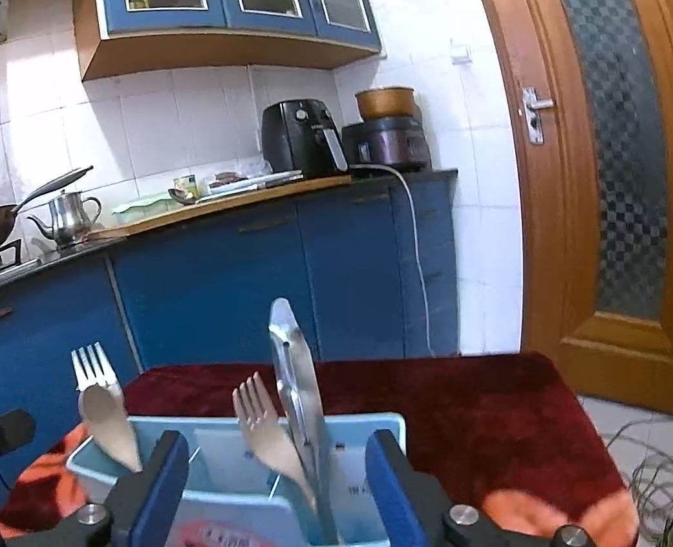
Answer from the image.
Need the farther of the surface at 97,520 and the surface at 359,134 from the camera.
surface at 359,134
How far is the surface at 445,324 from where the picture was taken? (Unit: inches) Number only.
60.4
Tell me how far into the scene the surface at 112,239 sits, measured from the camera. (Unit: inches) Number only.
24.9
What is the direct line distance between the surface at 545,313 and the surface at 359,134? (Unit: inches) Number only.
35.4
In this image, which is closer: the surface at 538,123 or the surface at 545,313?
surface at 538,123
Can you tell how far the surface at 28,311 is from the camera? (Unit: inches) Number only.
21.3
